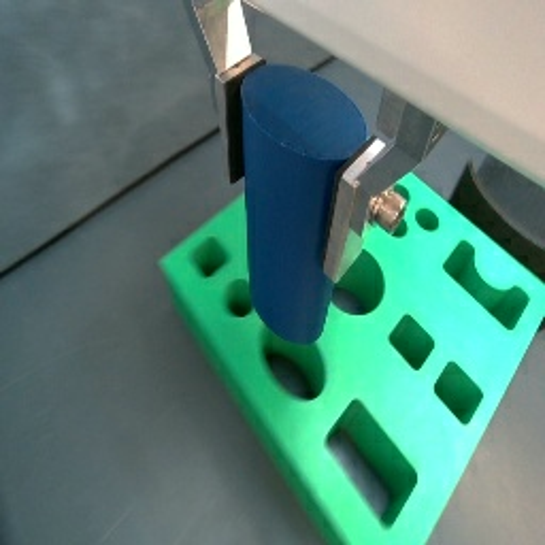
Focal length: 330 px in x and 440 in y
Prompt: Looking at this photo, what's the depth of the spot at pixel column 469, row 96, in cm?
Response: Estimated at 6.2 centimetres.

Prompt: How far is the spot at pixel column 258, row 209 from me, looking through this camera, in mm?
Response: About 144 millimetres from the camera.

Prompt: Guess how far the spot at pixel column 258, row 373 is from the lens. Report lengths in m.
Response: The depth is 0.231 metres.

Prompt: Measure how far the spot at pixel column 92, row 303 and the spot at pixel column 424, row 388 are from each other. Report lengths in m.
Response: It's about 0.283 metres.

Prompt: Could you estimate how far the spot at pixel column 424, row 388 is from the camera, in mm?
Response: The spot at pixel column 424, row 388 sits about 229 millimetres away.

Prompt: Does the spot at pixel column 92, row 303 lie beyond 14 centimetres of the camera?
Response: Yes.

